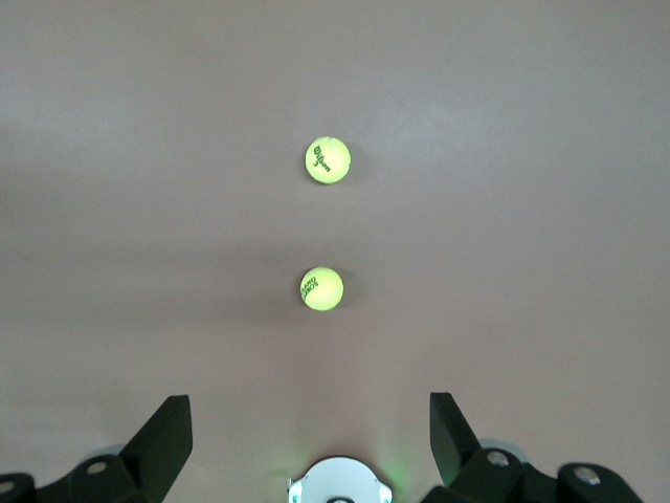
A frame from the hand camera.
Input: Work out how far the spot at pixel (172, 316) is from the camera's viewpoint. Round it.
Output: ~69 cm
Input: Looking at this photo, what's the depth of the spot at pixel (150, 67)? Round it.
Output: ~62 cm
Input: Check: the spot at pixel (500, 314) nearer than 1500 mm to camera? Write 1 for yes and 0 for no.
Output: 1
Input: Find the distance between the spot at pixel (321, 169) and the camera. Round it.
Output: ~59 cm
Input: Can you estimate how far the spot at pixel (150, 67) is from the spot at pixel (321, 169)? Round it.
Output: ~31 cm
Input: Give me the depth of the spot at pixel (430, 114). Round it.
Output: ~62 cm
